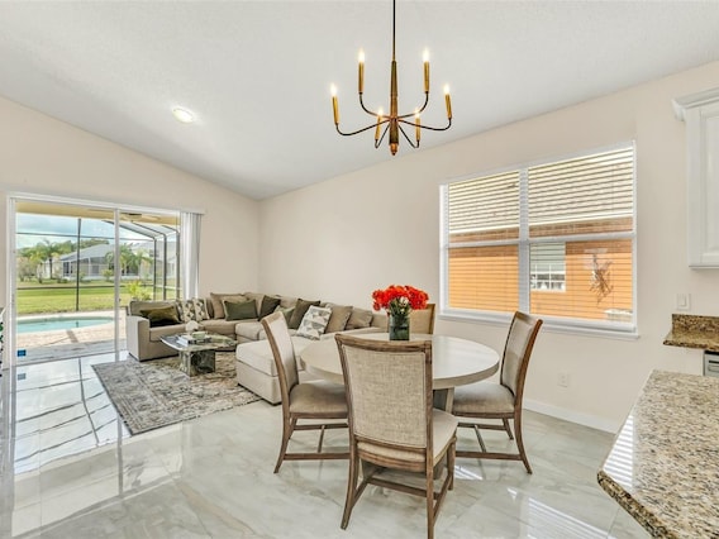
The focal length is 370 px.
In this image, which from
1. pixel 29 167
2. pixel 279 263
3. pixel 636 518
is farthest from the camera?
pixel 279 263

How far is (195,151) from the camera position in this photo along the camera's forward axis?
17.7 feet

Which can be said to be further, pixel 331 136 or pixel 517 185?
pixel 331 136

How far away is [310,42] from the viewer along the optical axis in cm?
281

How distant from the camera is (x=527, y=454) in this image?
2.52 metres

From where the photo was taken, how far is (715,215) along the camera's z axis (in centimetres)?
214

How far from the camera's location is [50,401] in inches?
146

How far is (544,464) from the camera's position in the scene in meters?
2.38

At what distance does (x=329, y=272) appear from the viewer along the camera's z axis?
5574mm

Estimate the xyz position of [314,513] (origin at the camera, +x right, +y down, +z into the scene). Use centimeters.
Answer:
(-24, 130, 200)

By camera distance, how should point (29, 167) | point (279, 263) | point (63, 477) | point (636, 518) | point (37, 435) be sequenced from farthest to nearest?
point (279, 263) > point (29, 167) > point (37, 435) > point (63, 477) > point (636, 518)

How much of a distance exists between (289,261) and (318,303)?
4.82ft

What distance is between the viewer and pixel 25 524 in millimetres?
1963

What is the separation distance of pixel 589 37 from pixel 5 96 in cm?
645

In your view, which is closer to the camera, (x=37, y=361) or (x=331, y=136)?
(x=331, y=136)

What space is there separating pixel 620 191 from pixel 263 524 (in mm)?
3313

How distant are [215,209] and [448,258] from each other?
462cm

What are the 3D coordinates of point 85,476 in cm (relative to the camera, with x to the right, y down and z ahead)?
(-170, 129, 240)

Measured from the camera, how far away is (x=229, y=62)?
326 cm

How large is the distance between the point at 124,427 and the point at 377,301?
234 centimetres

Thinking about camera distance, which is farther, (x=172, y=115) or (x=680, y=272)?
(x=172, y=115)

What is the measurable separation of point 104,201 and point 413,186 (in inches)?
179

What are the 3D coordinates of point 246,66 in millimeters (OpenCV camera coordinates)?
(-970, -1752, 3267)
